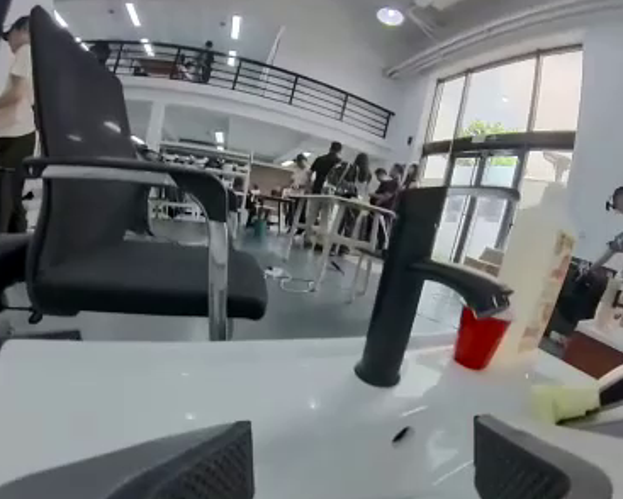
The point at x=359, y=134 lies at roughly 6.09m from the camera.
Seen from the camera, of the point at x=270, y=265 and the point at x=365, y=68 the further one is the point at x=365, y=68.
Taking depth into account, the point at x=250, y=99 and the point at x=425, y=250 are 6.03m apart.
